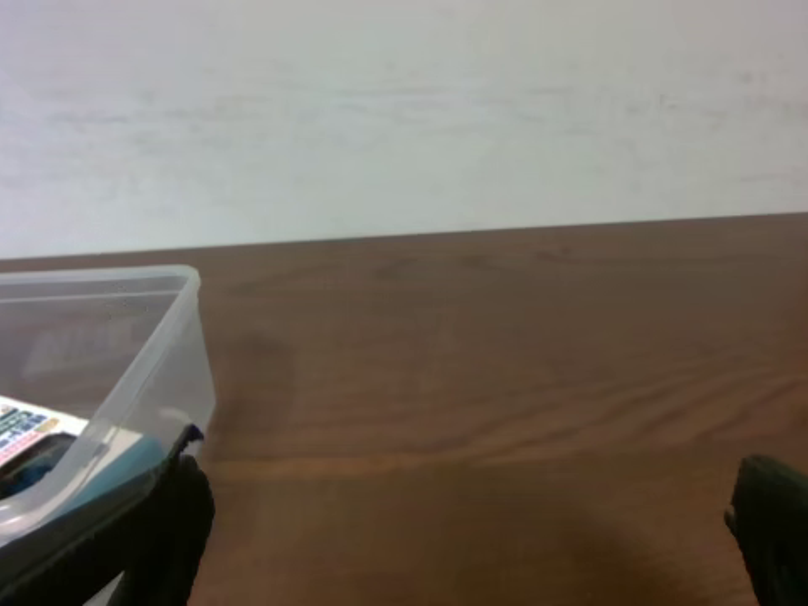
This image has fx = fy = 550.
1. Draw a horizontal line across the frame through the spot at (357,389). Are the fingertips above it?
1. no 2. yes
1
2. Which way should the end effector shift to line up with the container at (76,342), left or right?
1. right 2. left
2
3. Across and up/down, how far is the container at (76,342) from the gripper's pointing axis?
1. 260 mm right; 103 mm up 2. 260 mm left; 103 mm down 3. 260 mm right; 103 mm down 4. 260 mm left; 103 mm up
2
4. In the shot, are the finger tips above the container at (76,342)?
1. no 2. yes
1
